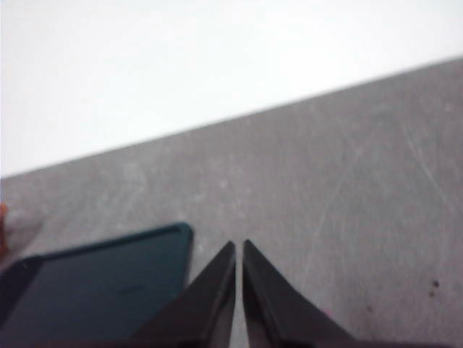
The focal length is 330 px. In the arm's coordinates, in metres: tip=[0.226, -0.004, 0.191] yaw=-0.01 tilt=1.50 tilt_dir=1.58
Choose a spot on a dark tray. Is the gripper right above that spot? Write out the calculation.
Dark tray: pixel (101, 283)
Going straight down, the gripper lands: below the picture
Offset right in the picture ≈ -0.210 m
Offset up in the picture ≈ 0.191 m
Picture right, in the arm's axes = (cos(yaw), sin(yaw)) = (cos(-0.01), sin(-0.01)) = (1.000, -0.010)
Picture up, in the arm's axes = (-sin(yaw), cos(yaw)) = (0.010, 1.000)
Move = offset right × picture right + offset up × picture up = -0.210 × (1.000, -0.010) + 0.191 × (0.010, 1.000) = (-0.208, 0.193) m
Target = tip + move = (0.226, -0.004) + (-0.208, 0.193) = (0.018, 0.189) m
Length of the move = √((-0.208)² + 0.193²) = 0.284 m
Lined up (within 0.02 m)? 0.284 ≥ 0.02, so no
